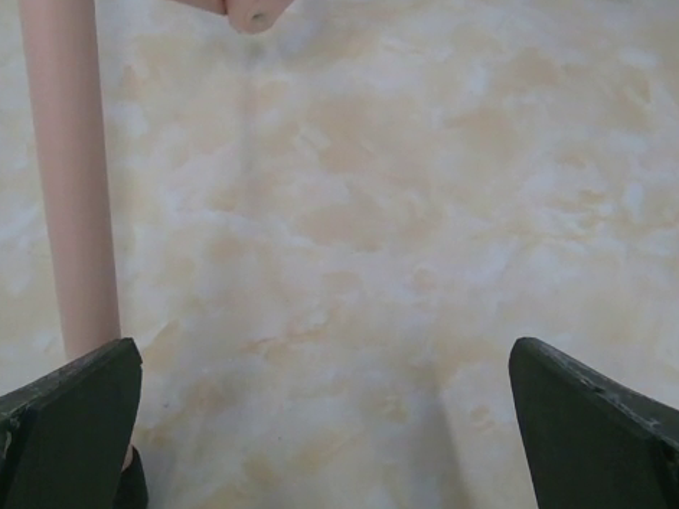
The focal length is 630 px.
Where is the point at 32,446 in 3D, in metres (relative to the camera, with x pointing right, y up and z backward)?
(-0.047, -0.029, -0.094)

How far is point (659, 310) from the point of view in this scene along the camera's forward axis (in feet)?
0.731

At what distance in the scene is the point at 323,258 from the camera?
23.3 cm

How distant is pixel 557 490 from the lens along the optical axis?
119mm

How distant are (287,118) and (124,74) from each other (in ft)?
0.256

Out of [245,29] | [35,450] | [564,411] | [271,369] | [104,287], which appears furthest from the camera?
[245,29]

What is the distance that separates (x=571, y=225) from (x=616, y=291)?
3.1cm

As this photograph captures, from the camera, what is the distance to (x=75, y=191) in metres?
0.128

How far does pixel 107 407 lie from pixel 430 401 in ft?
0.367

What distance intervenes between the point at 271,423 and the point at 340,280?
0.188 ft

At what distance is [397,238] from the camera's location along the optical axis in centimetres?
23.8

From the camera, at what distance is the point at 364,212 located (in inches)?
9.59

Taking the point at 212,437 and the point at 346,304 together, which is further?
the point at 346,304

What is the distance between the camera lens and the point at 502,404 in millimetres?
205

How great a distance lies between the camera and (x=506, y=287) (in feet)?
0.746

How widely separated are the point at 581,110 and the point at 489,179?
0.059 m

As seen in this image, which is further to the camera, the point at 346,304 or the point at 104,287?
the point at 346,304

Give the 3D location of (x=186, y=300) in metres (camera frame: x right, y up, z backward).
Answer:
(-0.055, -0.017, -0.223)

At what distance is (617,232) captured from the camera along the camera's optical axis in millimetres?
240

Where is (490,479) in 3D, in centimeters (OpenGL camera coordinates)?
(4.7, -7.0, -19.2)

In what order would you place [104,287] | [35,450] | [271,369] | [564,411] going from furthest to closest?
[271,369] → [104,287] → [564,411] → [35,450]

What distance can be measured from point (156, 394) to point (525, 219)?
15.0cm

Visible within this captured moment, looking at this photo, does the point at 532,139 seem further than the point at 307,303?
Yes
